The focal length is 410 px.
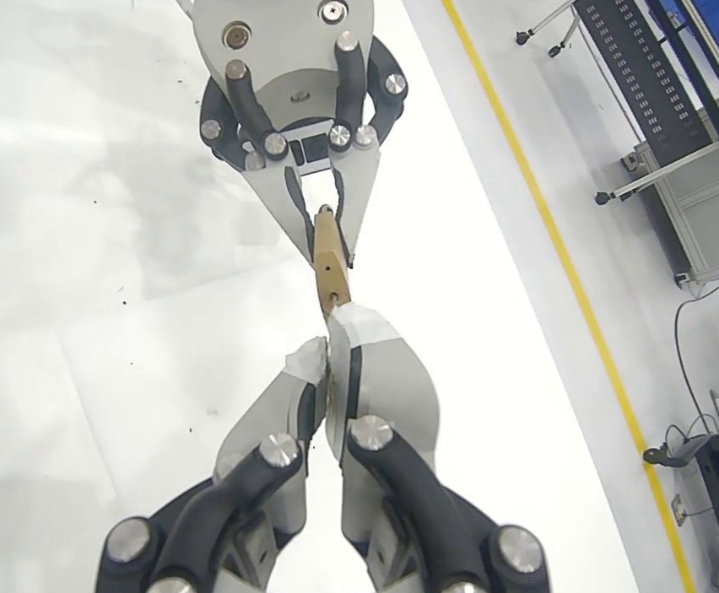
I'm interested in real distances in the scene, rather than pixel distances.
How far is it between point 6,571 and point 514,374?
471 mm

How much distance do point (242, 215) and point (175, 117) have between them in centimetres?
10.1

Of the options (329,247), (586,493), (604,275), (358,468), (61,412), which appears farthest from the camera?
(604,275)

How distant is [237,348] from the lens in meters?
0.295

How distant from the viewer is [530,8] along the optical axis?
313.5 centimetres

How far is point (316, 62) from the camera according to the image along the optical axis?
0.157m

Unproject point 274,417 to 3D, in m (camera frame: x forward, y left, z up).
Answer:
(0.093, 0.020, -0.029)

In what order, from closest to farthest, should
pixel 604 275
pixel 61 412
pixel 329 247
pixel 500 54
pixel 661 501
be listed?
pixel 329 247 < pixel 61 412 < pixel 661 501 < pixel 604 275 < pixel 500 54

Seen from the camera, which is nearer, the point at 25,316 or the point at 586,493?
the point at 25,316

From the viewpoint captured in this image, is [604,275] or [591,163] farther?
[591,163]

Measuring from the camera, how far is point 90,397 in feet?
0.764

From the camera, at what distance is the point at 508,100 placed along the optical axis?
2.420 meters

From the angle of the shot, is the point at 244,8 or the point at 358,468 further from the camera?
the point at 244,8

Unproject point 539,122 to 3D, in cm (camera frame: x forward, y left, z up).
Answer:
(253.3, -103.6, 99.5)

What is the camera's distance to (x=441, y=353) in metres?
0.408

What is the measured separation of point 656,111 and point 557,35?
1.265 m

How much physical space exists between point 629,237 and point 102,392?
3.042 m

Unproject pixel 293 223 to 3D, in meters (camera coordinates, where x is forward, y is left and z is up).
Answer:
(0.166, 0.026, 0.030)

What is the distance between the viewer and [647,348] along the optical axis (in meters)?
2.311

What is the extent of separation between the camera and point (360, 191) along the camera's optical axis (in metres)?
0.169

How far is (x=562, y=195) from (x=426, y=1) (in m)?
1.286

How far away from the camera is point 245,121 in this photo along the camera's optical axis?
0.153m

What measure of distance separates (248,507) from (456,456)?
342 mm
